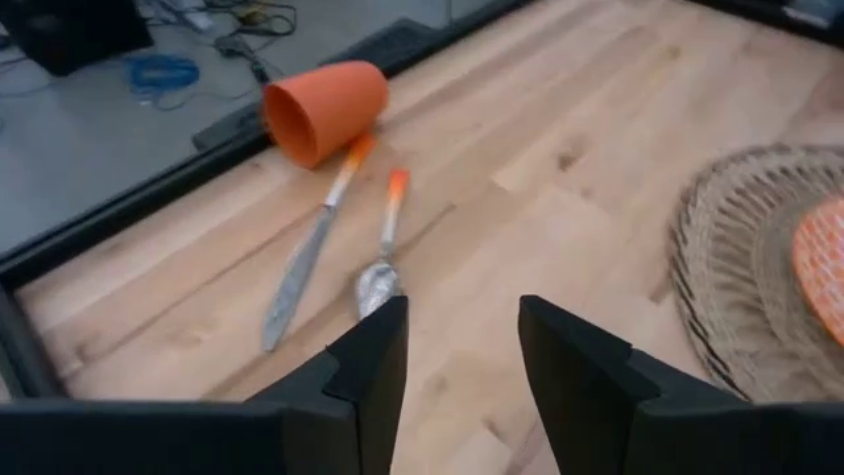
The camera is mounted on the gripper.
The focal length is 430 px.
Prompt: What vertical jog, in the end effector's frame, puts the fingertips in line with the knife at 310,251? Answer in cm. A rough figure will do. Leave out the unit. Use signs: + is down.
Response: 7

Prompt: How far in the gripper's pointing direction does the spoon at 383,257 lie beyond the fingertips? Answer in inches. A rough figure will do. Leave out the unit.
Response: 9

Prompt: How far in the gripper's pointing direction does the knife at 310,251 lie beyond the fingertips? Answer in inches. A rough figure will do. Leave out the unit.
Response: 9

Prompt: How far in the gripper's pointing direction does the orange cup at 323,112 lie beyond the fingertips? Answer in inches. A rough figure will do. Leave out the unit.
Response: 11

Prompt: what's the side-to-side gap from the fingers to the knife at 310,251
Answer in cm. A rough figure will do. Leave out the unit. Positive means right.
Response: -10

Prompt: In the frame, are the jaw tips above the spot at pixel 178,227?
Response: Nope.

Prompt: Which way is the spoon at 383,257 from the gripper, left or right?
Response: left

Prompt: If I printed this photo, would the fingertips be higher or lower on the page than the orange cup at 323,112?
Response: Lower.

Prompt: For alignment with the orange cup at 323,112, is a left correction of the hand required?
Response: Yep.

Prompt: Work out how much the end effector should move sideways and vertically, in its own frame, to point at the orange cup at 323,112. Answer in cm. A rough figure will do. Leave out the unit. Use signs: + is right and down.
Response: [-10, -3]

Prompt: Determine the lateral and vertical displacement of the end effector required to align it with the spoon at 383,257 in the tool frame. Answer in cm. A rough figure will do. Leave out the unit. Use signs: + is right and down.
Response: [-4, 7]

